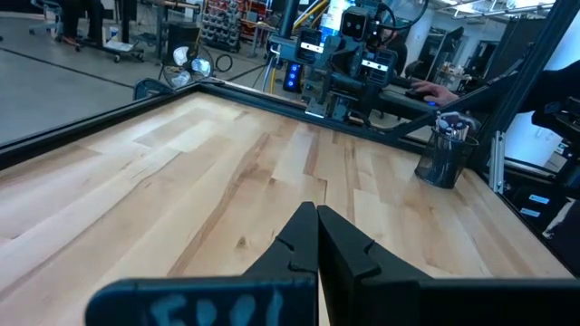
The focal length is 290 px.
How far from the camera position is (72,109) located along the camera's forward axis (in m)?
1.876

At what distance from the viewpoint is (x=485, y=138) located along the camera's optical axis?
2.037 feet

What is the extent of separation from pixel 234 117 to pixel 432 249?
1.083 feet

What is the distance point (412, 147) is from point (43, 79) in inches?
103.63

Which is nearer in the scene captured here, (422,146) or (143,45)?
(422,146)

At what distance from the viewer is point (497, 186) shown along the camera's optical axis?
50.0 centimetres

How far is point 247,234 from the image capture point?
10.73 inches

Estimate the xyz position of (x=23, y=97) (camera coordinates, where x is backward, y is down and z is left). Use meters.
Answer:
(-1.847, -0.435, 1.715)

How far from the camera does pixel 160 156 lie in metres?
0.338

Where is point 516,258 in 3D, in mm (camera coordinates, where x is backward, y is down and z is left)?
(-336, 108, -259)

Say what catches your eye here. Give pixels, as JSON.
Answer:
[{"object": "brushes", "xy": [453, 122]}]

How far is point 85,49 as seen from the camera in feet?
8.994

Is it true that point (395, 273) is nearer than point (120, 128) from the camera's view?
Yes

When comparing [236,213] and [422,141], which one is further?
[422,141]

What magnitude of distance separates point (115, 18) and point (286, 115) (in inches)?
139.29

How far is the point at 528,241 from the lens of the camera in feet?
1.221

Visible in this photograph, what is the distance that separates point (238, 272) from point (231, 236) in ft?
0.124

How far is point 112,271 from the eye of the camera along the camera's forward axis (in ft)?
0.694
